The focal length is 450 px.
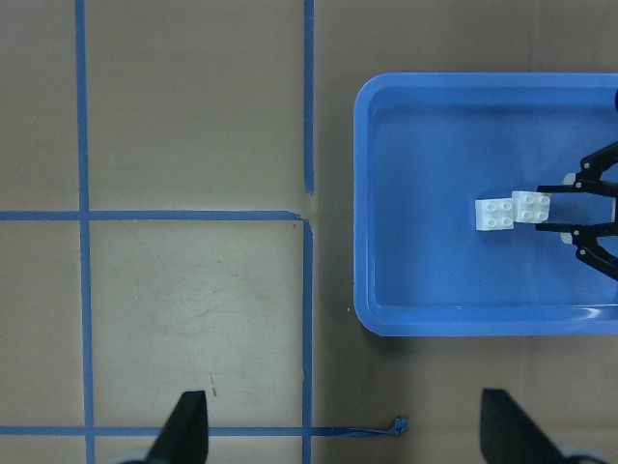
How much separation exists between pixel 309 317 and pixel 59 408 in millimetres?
294

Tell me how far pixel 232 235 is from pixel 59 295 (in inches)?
7.83

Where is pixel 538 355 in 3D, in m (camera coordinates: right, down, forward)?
(0.250, 0.134, 0.494)

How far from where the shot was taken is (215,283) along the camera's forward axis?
0.486 metres

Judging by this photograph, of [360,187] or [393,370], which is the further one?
[393,370]

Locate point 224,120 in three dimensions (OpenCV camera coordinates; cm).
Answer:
(-9.2, -12.0, 47.5)

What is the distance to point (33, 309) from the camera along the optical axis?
0.486m

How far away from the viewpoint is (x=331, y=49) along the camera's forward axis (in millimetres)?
472

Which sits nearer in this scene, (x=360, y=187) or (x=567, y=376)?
(x=360, y=187)

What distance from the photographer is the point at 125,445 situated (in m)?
0.496

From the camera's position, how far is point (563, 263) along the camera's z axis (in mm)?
487

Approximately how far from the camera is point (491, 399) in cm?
13.7

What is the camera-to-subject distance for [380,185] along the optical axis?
48.0cm

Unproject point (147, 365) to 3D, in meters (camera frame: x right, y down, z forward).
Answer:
(-0.180, 0.145, 0.491)

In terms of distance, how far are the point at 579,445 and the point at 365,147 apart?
0.412 m

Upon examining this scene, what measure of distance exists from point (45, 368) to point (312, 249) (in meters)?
0.320

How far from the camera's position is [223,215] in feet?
1.579

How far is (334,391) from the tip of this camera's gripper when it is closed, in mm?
354

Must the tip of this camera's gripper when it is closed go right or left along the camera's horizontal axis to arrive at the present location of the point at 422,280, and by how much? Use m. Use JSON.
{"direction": "right", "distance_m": 0.108}

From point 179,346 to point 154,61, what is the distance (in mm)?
306

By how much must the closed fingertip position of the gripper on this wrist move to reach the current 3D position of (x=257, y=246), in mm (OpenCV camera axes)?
(-71, -44, 323)

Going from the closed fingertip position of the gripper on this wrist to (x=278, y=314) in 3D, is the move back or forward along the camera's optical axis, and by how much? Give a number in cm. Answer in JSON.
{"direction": "forward", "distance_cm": 32.8}

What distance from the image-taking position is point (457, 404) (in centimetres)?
49.7

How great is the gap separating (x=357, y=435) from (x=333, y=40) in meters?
0.429

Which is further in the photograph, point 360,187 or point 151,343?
point 151,343
